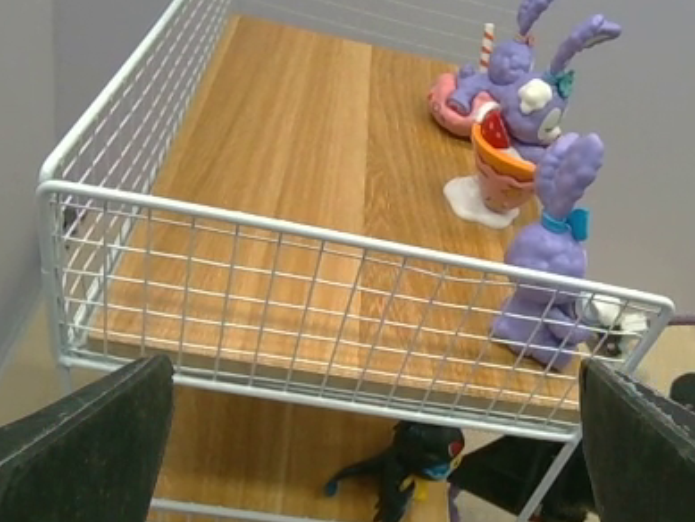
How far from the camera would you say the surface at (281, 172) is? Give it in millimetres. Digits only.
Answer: 339
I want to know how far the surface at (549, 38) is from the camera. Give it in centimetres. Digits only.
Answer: 72.2
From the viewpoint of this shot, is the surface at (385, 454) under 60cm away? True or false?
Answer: true
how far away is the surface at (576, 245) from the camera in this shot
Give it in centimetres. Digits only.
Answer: 24.9
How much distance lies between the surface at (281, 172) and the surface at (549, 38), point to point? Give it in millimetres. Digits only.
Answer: 495
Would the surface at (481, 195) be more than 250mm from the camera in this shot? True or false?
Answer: true
